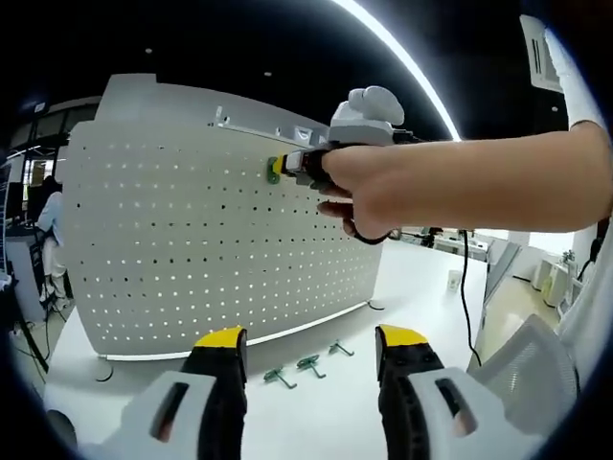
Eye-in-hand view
What depth would a depth sensor at the camera report for the white table at <421, 287>? In meters, please. Answer in a sentence.
The camera's distance to the white table at <421, 287> comes out to 0.721 m.

What depth would a depth sensor at the camera report for the white pegboard plate at <211, 230>? In meters, please. Answer in a sentence.
The camera's distance to the white pegboard plate at <211, 230> comes out to 0.267 m.

What depth would a depth sensor at the camera report for the green hook at <274, 171>? In meters, please. Answer in a sentence.
The camera's distance to the green hook at <274, 171> comes out to 0.299 m.

What depth would a depth sensor at the camera report for pixel <327, 287>? In meters, please. Answer in a sentence.
The camera's distance to pixel <327, 287> comes out to 0.447 m.

